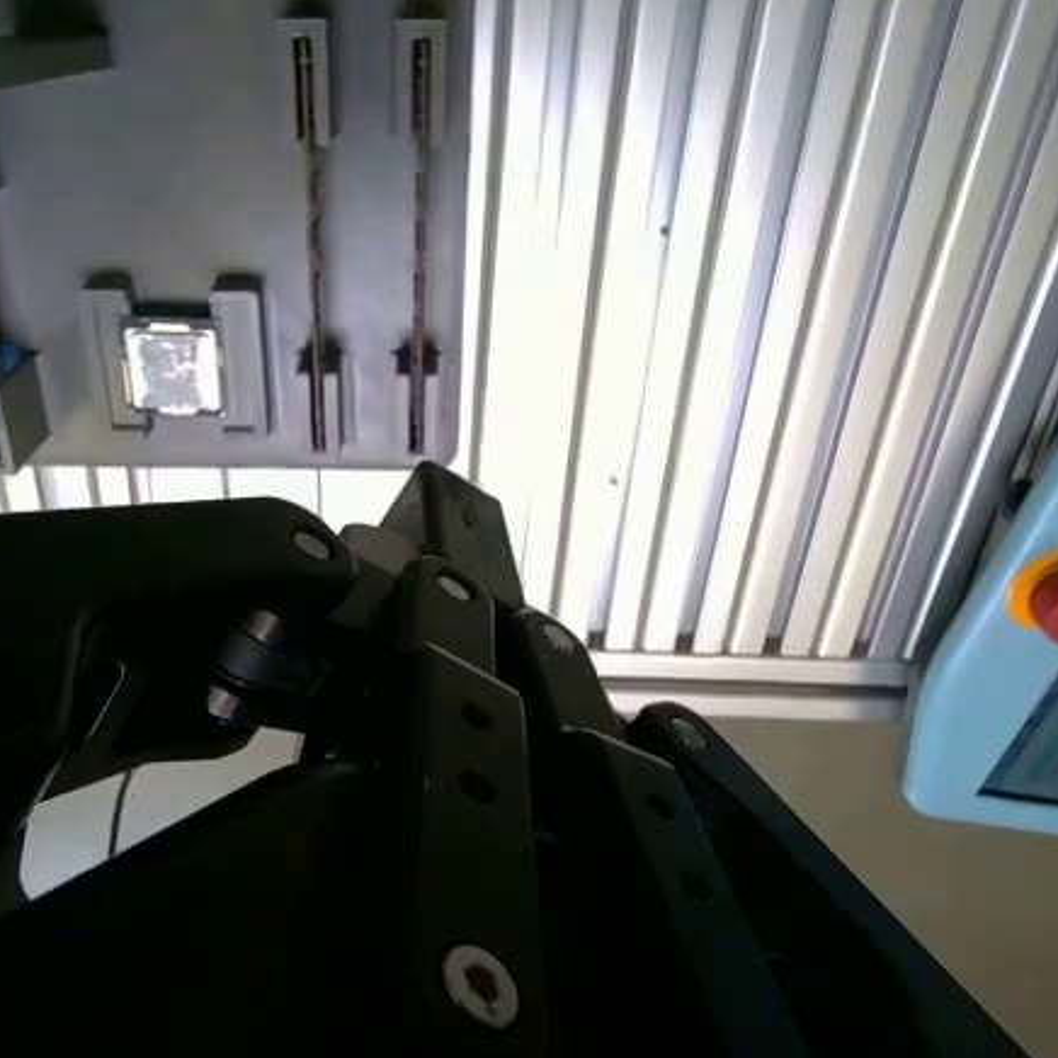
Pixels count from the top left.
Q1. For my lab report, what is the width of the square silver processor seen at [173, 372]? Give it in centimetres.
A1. 3.6 cm

